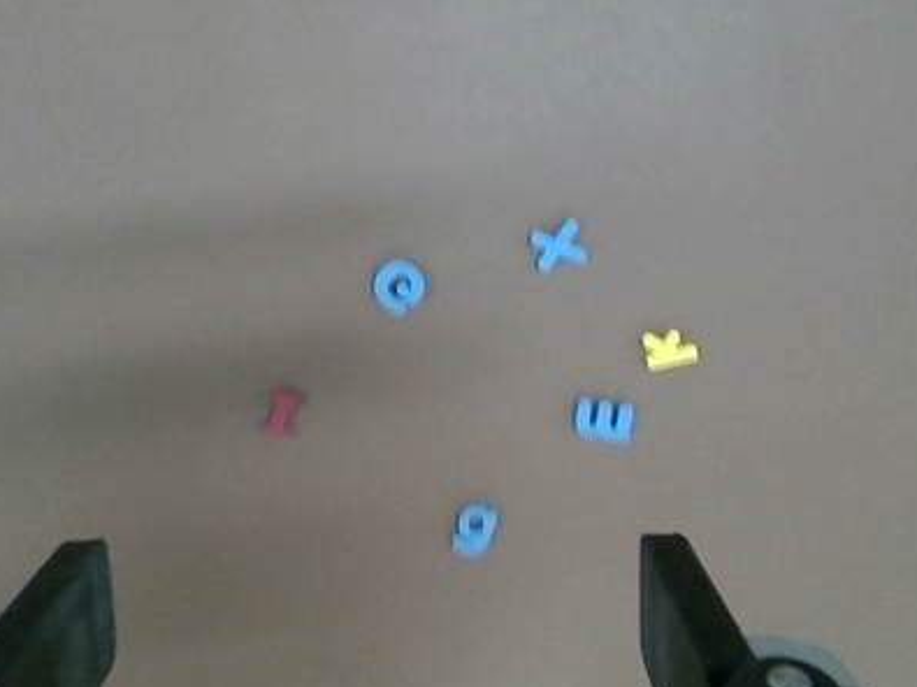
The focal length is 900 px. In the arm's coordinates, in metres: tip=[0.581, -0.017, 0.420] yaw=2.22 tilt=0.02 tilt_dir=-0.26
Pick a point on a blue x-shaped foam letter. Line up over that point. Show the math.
Blue x-shaped foam letter: at (558, 247)
Spot straight below the gripper: (424, 231)
Error right in the image ≈ 0.086 m
Error up in the image ≈ -0.011 m
Image right, in the arm's axes = (cos(yaw), sin(yaw)) = (cos(2.22), sin(2.22)) = (-0.605, 0.797)
Image up, in the arm's axes = (-sin(yaw), cos(yaw)) = (-0.797, -0.605)
Move = error right × image right + error up × image up = 0.086 × (-0.605, 0.797) + (-0.011) × (-0.797, -0.605) = (-0.043, 0.075) m
Target = tip + move = (0.581, -0.017) + (-0.043, 0.075) = (0.538, 0.058) m
Length of the move = √((-0.043)² + 0.075²) = 0.086 m
Lined up to begin with (within 0.02 m)? 0.086 ≥ 0.02, so no
